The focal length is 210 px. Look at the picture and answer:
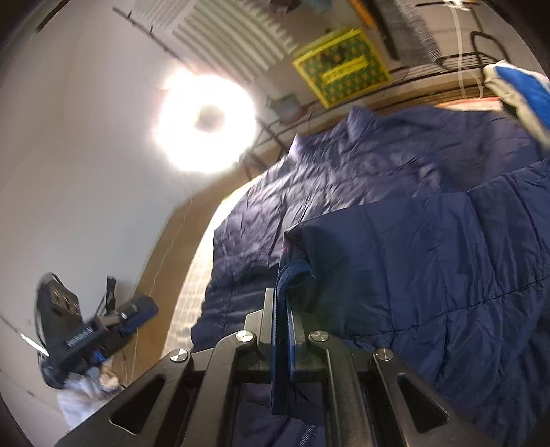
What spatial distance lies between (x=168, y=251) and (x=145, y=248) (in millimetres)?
583

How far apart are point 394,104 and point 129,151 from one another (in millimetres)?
2728

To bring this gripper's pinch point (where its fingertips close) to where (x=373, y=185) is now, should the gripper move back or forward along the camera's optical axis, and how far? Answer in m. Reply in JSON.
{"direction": "forward", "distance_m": 0.139}

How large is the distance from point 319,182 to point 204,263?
0.361m

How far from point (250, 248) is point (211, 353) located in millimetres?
302

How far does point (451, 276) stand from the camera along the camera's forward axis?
140 mm

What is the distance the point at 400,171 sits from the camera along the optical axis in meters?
0.246

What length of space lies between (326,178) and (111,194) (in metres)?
2.620

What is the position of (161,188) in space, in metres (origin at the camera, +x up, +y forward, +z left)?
(0.661, 2.477, 1.518)

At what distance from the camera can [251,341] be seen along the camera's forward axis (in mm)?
76

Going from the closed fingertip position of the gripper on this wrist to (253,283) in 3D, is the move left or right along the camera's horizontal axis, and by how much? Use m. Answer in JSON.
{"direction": "left", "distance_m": 0.036}

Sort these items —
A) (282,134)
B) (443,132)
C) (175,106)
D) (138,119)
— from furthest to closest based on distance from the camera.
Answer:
(138,119)
(282,134)
(175,106)
(443,132)

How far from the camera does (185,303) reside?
480mm

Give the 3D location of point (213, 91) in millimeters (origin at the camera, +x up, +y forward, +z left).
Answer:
(458, 531, 195)

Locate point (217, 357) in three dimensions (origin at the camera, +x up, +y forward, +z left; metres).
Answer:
(-0.043, 0.065, 0.021)

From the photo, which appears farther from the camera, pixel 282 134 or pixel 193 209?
pixel 193 209

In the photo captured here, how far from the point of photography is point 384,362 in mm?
60

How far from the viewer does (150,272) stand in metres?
2.053

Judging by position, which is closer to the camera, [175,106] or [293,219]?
[293,219]

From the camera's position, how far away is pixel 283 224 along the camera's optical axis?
0.357 m

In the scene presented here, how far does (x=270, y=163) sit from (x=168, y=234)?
1.699m

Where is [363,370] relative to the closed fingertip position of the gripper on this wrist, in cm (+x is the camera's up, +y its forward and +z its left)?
(-1.2, -6.7, -3.1)

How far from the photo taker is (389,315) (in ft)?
0.531

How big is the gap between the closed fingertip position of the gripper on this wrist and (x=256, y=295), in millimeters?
178

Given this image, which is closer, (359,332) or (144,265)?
(359,332)

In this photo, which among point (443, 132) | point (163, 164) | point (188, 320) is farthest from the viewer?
point (163, 164)

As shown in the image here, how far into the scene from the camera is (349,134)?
0.370 metres
